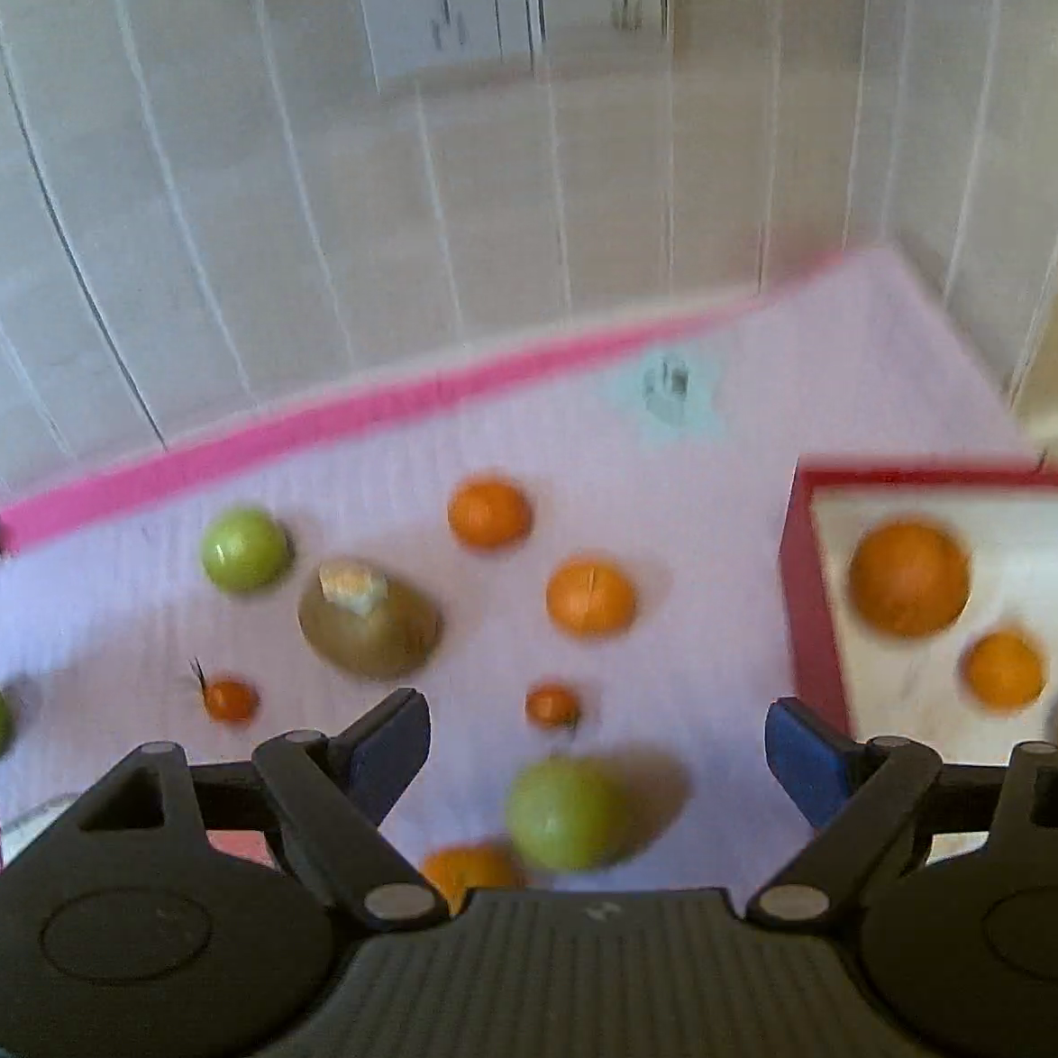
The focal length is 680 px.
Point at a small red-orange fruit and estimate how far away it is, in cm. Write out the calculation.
Position in the image: (553, 705)
Edges: (524, 706), (582, 706)
Size in pixels = 582 - 524 = 58 px
Actual size ≈ 2.4 cm
Depth = focal length · actual size / size in pixels = 680 · 2.4 / 58 = 28.1 cm
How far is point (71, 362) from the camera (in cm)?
32.0
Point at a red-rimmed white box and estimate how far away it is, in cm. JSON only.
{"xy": [815, 626], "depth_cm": 26.1}
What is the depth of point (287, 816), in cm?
6.9
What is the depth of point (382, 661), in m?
0.277
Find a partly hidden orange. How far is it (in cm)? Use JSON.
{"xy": [468, 867], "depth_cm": 22.3}
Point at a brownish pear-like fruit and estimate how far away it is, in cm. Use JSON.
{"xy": [370, 622], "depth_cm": 27.2}
